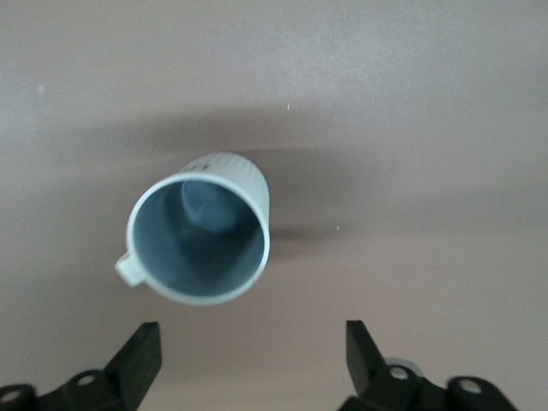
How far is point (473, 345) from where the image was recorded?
323mm

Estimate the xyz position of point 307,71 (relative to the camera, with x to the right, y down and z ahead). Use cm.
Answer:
(2.4, -10.2, 24.9)

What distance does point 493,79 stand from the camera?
24.7 cm

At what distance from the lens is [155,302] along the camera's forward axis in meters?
0.317

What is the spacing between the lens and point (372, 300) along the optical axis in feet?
1.016

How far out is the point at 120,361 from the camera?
0.382 ft

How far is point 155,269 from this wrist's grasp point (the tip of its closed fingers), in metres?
0.087

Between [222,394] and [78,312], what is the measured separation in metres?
0.170

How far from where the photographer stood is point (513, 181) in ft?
0.888

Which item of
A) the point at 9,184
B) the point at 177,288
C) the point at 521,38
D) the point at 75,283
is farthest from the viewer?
the point at 75,283

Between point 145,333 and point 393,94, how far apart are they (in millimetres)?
231

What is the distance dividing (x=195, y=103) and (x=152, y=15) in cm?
6.7

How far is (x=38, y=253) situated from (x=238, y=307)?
0.192m

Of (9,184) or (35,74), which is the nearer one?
(35,74)

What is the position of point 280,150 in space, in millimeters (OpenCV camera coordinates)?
(3, -46, 268)

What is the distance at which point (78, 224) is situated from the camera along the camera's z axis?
0.963ft

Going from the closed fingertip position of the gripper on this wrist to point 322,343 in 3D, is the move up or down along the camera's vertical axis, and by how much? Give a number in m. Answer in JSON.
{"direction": "down", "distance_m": 0.076}

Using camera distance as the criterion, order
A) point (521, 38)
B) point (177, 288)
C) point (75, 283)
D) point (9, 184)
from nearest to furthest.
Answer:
point (177, 288), point (521, 38), point (9, 184), point (75, 283)

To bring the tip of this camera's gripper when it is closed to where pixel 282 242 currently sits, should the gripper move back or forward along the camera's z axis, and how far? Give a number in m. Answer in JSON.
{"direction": "forward", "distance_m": 0.130}

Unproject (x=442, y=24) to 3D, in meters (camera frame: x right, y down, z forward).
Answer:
(0.119, -0.131, 0.236)

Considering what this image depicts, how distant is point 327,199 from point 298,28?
0.437 ft

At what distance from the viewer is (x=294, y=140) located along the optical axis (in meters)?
0.265

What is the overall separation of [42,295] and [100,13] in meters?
0.260

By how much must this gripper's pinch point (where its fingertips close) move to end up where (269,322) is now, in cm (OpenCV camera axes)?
(0.4, 5.2, 15.7)

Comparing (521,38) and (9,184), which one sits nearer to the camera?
(521,38)

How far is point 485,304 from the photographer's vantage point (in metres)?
0.308

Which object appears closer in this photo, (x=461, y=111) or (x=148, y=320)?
(x=461, y=111)
